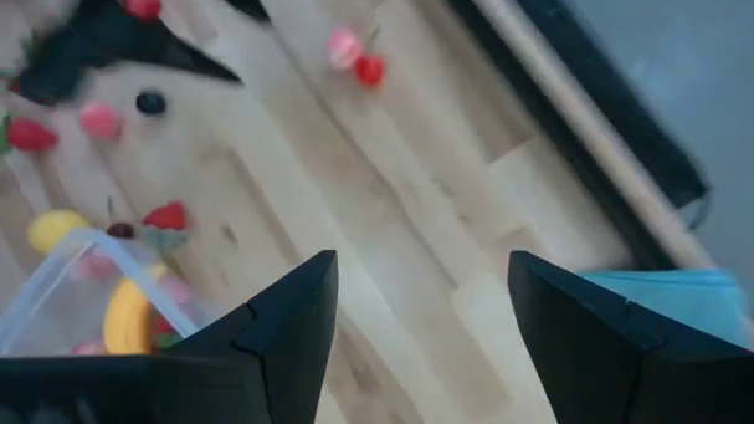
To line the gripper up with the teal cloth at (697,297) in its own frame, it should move 20.3 centimeters to the right and 11.0 centimeters down.
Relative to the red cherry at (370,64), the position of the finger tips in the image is lower.
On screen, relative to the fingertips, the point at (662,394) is lower.
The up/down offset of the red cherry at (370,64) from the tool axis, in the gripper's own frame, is 4.2 centimeters up.
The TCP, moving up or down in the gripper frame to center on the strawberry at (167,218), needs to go 8.8 centimeters down.
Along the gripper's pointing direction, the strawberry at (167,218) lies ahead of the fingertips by 23.6 centimeters.
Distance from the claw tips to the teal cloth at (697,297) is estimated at 27.4 centimeters.
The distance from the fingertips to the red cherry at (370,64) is 26.7 centimeters.
